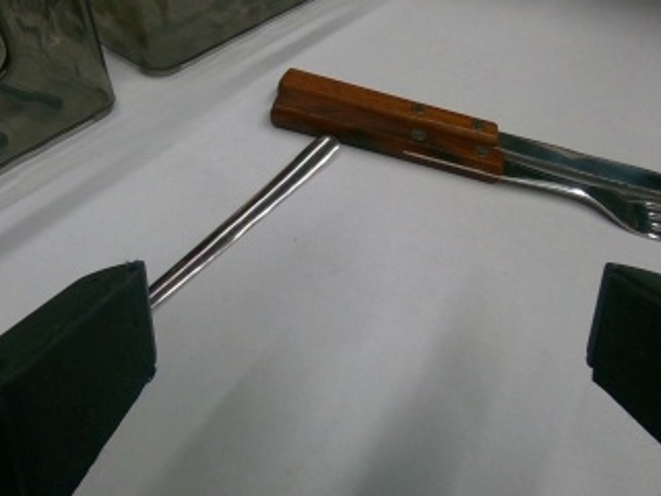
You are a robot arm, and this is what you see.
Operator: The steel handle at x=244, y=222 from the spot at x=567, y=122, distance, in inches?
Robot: Close to 6.7 in.
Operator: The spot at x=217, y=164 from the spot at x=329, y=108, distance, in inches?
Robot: Close to 2.0 in.
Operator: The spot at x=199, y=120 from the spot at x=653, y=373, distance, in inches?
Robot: Close to 6.7 in.
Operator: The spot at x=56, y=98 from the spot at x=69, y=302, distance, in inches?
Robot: Close to 4.8 in.
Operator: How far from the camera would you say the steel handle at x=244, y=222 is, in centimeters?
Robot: The camera is 15.4 cm from the steel handle at x=244, y=222.
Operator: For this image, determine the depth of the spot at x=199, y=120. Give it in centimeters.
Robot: 18.4 cm from the camera.
